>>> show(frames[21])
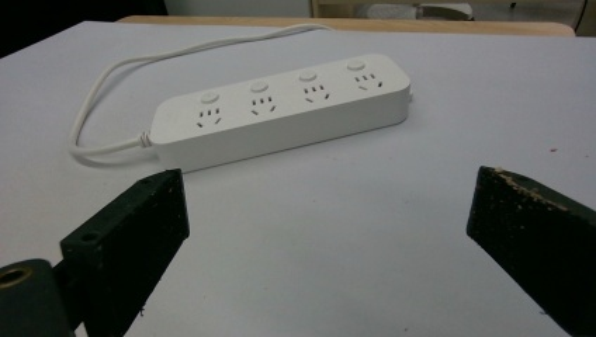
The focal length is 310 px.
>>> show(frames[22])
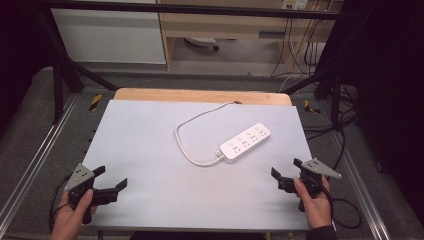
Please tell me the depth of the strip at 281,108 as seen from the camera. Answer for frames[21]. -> Roughly 0.228 m.
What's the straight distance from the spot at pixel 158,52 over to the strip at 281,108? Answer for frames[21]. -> Roughly 0.312 m.
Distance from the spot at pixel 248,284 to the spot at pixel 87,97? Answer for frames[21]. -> Roughly 0.309 m.
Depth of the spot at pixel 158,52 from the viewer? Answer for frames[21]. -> Roughly 0.442 m.
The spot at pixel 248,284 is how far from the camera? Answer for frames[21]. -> Roughly 0.164 m.
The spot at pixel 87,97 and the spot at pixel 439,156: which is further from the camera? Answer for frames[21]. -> The spot at pixel 87,97.
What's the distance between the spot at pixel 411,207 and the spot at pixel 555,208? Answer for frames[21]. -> Roughly 0.119 m.
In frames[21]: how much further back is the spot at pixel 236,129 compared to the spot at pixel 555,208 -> Roughly 0.153 m.
